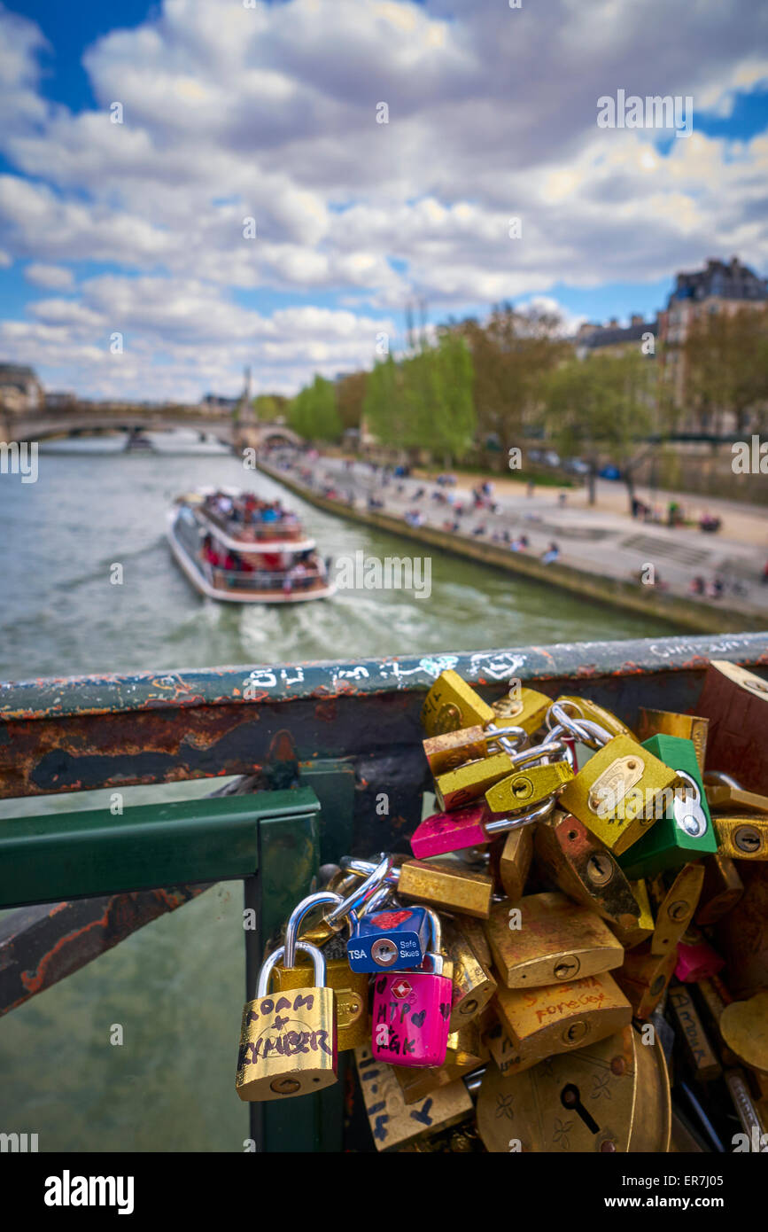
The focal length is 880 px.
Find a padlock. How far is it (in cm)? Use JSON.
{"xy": [581, 1100], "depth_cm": 41.7}
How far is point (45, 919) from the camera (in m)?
0.457
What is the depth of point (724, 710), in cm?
50.4
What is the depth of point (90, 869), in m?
0.407
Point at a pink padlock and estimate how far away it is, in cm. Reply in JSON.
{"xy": [414, 1009], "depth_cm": 37.4}
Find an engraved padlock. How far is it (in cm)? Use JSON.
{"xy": [287, 1036], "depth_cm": 35.1}
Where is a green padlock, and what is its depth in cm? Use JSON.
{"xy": [677, 817], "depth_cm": 37.9}
